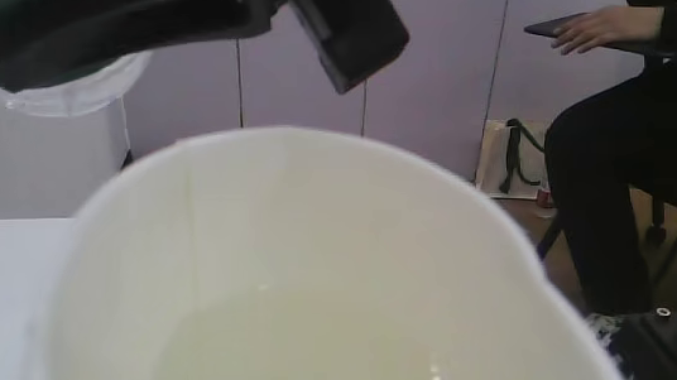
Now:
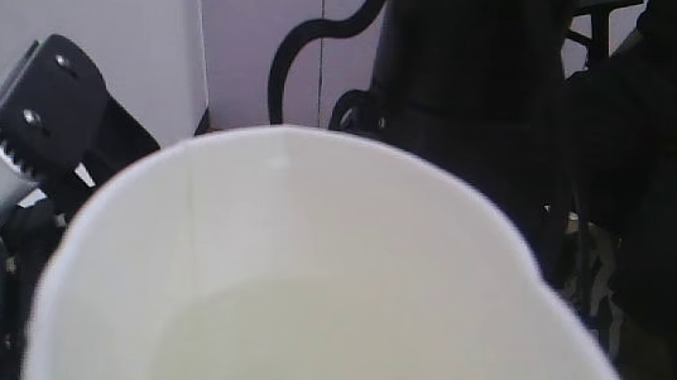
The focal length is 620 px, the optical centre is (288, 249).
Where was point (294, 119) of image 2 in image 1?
hidden
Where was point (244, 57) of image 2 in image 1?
[163, 97]
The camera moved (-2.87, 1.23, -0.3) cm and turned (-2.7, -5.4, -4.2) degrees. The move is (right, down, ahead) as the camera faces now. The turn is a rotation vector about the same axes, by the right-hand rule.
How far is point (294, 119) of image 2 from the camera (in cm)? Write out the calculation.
Same point in image 1: hidden, so can't triangulate
Depth ≈ 207.3 cm
